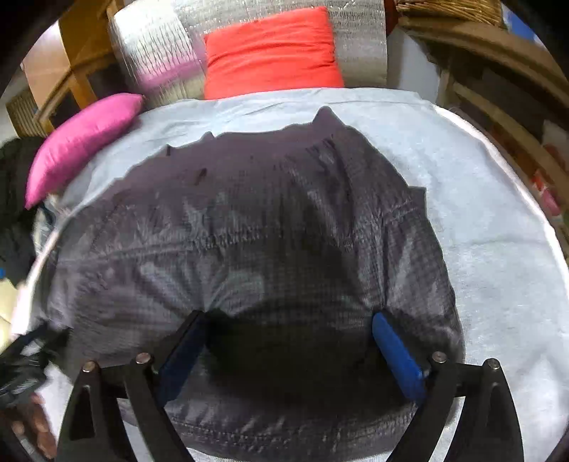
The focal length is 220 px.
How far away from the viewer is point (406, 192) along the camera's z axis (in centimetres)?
14.2

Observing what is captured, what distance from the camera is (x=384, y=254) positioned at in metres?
0.126

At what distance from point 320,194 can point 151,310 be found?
144 mm

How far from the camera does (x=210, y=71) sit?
0.454 metres

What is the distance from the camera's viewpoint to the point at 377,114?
12.45 inches

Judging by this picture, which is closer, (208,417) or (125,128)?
(208,417)

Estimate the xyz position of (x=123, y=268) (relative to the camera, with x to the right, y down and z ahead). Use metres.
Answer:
(-0.131, 0.017, 0.138)

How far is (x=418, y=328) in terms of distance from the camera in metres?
0.103

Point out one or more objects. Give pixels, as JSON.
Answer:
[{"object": "silvery backrest", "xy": [355, 38]}]

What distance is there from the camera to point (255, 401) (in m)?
0.093

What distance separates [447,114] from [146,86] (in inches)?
39.77

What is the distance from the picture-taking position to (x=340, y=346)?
0.353 feet

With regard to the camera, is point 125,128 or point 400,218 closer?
point 400,218

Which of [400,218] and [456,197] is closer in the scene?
[400,218]

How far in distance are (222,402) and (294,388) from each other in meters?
0.040

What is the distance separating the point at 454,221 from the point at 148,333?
0.278 m

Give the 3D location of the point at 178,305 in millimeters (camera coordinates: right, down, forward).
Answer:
(-70, 37, 125)

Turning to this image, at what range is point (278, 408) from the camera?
90 millimetres
